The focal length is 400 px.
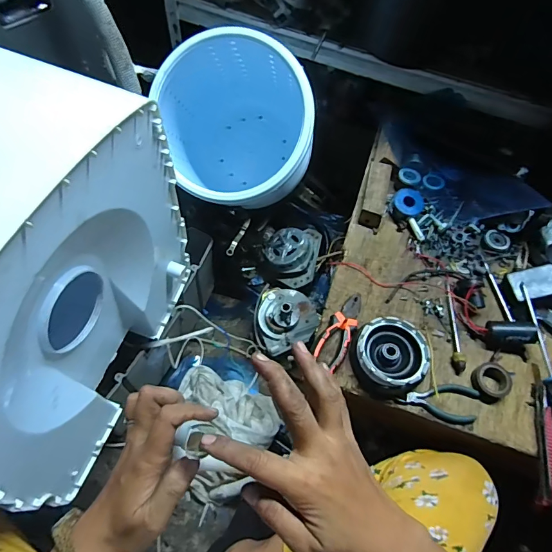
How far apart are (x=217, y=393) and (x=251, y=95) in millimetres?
692

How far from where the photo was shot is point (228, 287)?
0.96 meters

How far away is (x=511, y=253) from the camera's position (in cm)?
70.7

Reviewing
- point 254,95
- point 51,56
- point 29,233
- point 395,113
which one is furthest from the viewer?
point 254,95

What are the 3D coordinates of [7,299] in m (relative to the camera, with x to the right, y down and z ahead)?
(-0.215, 0.019, 0.322)

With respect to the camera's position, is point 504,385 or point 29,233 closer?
point 29,233

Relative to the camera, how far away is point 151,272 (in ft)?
1.91

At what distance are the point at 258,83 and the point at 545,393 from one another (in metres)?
0.84

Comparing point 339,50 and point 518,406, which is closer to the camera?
point 518,406

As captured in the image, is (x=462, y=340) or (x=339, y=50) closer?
(x=462, y=340)

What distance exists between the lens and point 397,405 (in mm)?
572

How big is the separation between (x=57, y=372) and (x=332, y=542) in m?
0.37

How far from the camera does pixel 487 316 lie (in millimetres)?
642

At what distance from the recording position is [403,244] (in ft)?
2.33

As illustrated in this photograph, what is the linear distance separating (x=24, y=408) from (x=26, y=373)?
0.04 metres

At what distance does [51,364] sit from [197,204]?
58.9 cm

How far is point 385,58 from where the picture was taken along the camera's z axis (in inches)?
31.89

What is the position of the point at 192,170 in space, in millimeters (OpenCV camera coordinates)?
(-208, -264, 1003)

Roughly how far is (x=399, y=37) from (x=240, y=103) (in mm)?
388

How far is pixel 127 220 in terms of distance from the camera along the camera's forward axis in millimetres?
486

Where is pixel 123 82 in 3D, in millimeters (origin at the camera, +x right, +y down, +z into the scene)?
(-277, -350, 729)

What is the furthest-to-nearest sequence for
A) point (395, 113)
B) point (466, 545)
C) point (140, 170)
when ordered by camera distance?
point (395, 113), point (466, 545), point (140, 170)

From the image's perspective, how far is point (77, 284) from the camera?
1.494 ft
